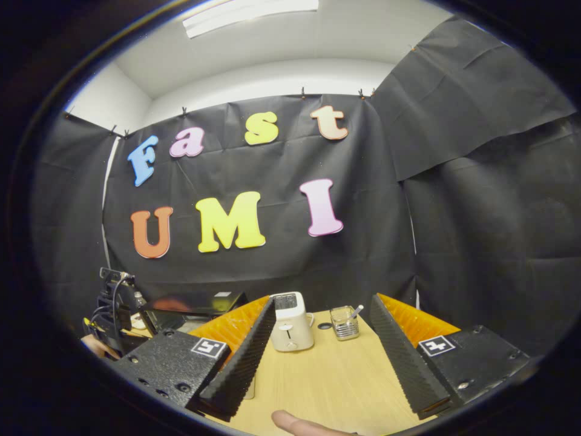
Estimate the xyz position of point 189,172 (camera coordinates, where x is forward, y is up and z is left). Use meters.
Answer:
(0.966, 0.292, 0.582)

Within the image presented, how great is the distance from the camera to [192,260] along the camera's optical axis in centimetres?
87.0

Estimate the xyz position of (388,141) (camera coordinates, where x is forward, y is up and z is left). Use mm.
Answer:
(930, 509, -546)

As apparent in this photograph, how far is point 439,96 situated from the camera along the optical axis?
45.2 centimetres

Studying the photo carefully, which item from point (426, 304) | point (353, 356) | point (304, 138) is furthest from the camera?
point (304, 138)

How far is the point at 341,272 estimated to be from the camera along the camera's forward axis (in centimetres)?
86.0

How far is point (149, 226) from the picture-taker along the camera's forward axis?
0.870 m

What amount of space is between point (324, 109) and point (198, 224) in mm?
1046

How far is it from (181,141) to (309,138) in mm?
788

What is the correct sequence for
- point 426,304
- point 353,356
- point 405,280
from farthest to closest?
point 405,280
point 426,304
point 353,356

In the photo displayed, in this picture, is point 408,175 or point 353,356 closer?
point 353,356

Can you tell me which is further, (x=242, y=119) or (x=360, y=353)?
(x=242, y=119)

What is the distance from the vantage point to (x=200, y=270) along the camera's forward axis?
85.7cm

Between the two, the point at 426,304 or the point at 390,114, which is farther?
the point at 390,114

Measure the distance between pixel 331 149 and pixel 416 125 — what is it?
1.560 ft

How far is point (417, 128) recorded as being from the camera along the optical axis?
66.2 cm

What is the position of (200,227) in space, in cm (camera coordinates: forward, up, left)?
(91.5, -5.4, 46.2)

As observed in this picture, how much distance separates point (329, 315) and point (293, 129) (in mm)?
1082

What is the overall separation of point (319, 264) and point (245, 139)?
2.821ft

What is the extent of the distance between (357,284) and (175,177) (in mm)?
1176

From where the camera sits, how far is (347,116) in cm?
99.8

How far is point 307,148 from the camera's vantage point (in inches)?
38.45

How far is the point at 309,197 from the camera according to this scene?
0.925 m
